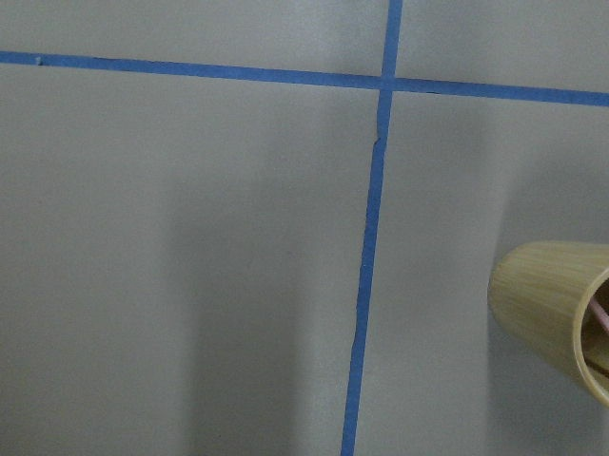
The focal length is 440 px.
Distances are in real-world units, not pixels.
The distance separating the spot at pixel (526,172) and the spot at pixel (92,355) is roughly 0.376 m.
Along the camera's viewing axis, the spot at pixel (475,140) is 0.336 m out.
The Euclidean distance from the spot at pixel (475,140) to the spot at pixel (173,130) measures 0.237 m.
